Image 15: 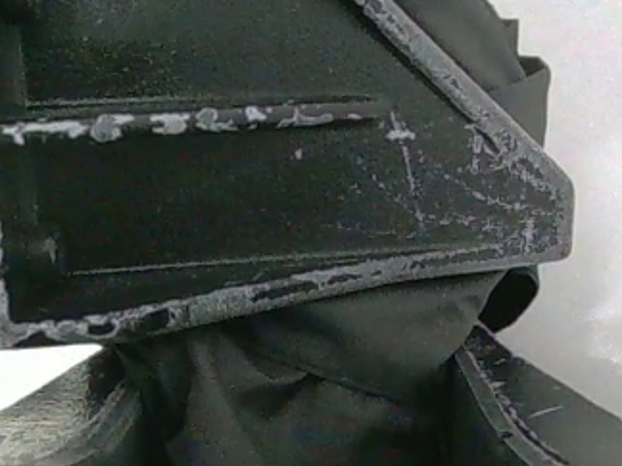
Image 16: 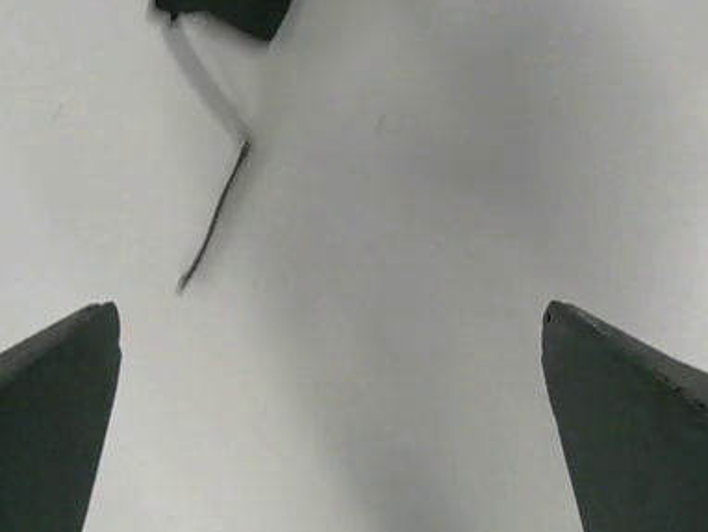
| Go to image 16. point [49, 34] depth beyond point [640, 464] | 25.4 centimetres |
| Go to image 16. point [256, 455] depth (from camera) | 33.9 centimetres |
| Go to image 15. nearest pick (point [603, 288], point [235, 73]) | point [235, 73] |
